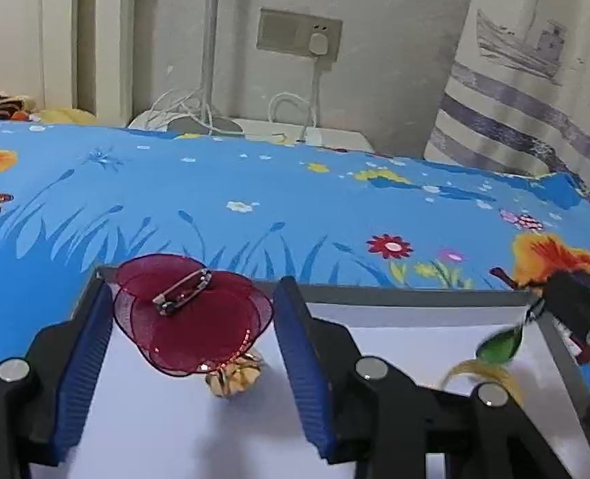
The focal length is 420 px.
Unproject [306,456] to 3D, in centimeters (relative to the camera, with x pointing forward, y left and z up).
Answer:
(18.6, -1.1, -10.4)

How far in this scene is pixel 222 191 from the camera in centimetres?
35.9

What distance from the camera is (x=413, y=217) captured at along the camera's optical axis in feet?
1.265

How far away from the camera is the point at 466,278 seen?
32.7cm

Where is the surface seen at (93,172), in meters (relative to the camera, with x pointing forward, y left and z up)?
(0.333, 0.173, 0.056)

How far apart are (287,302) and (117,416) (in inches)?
4.84

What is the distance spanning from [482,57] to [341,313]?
0.578 meters

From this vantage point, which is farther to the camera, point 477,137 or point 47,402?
point 477,137

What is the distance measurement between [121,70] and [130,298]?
80.2 centimetres

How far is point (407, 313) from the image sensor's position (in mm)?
257

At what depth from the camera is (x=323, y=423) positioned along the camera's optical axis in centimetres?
7.8

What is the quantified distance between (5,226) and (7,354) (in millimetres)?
120

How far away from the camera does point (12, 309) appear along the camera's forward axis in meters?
0.210

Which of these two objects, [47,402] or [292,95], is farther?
[292,95]

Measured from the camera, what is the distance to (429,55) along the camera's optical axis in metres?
0.868

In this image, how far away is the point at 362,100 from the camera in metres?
0.918

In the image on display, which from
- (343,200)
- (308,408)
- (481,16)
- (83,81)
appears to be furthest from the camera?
(83,81)

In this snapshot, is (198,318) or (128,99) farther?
(128,99)

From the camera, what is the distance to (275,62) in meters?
0.848

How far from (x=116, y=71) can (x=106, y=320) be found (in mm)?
815

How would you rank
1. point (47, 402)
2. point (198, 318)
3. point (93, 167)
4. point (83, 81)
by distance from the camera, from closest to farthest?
point (47, 402) < point (198, 318) < point (93, 167) < point (83, 81)

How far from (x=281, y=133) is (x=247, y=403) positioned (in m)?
0.737

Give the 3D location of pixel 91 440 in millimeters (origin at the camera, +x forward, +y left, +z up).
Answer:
(164, 87, -96)
